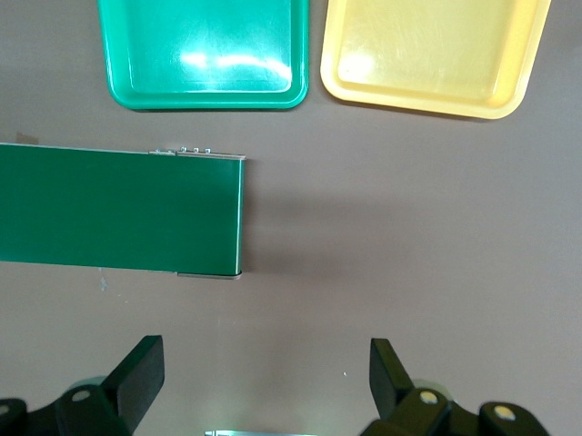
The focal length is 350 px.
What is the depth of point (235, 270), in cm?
45.9
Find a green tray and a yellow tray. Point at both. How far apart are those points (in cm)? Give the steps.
Green tray: at (178, 54), depth ≈ 45.3 cm
Yellow tray: at (447, 56), depth ≈ 45.8 cm
Difference across the image ≈ 35.1 cm
Depth difference = 45.8 - 45.3 = 0.5 cm
Straight-line distance = sqrt(difference across the image^2 + depth difference^2) = sqrt(35.1^2 + 0.5^2) = 35.1 cm
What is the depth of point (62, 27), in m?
0.444
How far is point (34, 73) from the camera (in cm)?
45.7
